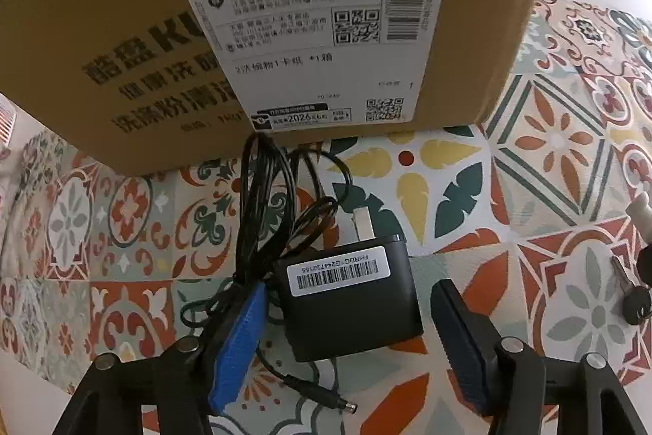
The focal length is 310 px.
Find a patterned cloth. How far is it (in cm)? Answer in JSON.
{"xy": [111, 262], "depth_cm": 16.5}
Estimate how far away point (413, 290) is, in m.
0.112
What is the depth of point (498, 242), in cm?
13.5
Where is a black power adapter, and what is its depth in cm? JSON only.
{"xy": [345, 299], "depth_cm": 10.9}
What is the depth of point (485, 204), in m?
0.142
